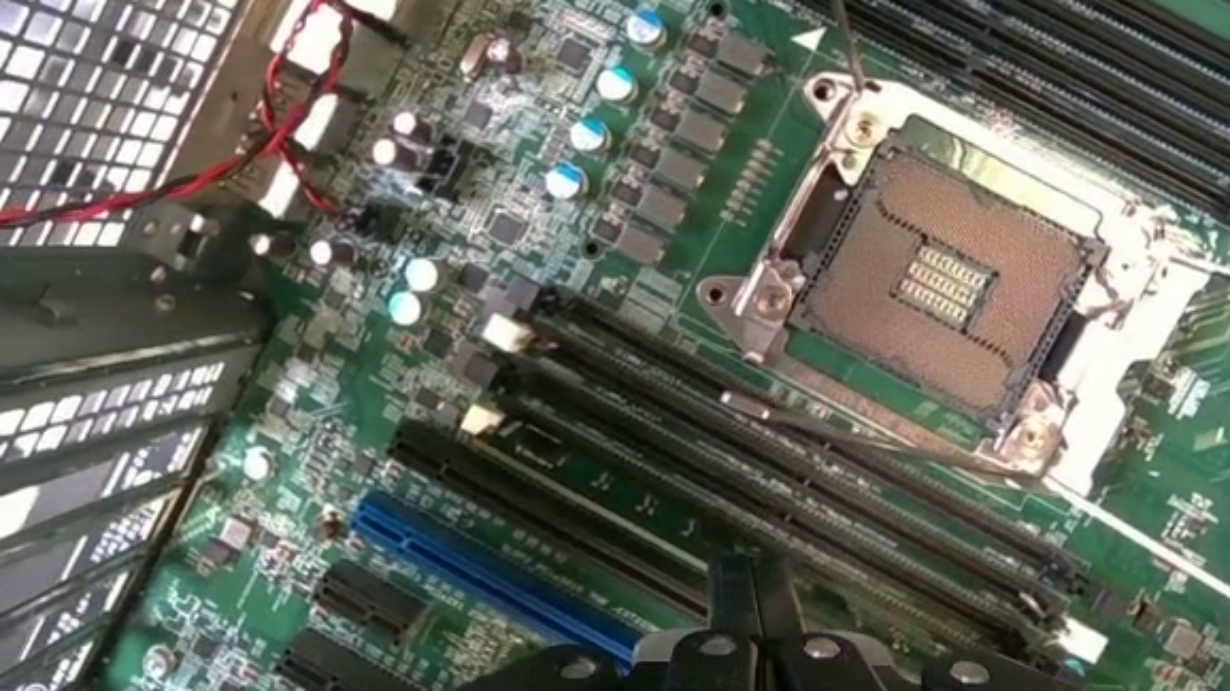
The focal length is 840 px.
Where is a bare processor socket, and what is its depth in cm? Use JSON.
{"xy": [937, 275], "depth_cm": 20.4}
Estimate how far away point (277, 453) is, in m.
0.215
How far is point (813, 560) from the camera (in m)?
0.207
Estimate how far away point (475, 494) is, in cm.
20.2
